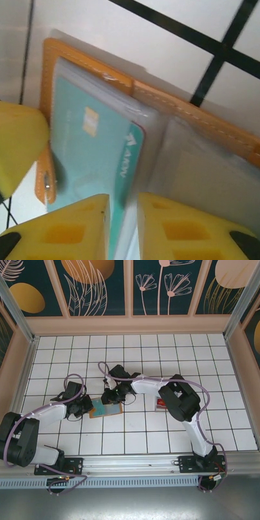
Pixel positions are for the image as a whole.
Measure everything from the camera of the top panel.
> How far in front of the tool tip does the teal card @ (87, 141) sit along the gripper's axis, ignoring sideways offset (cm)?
2.2
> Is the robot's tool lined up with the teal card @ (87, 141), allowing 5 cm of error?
yes
